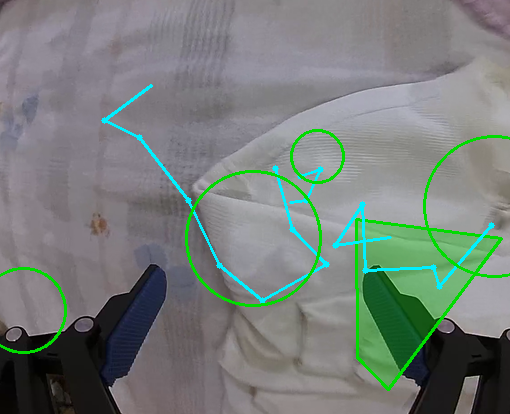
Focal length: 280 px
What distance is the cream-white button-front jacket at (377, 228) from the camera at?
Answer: 21.1 cm
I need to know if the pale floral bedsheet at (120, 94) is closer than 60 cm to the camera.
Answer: yes
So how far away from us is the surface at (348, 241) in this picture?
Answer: 21.6 cm
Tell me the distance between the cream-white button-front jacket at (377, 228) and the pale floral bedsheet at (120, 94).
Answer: 30.1 cm
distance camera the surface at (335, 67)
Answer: 21.2 cm
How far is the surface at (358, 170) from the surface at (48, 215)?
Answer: 43.3 cm
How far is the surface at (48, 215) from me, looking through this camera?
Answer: 34.5 cm
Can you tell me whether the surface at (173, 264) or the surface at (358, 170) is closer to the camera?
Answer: the surface at (358, 170)
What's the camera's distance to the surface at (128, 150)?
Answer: 28.0 cm
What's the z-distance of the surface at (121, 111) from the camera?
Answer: 27.5 cm
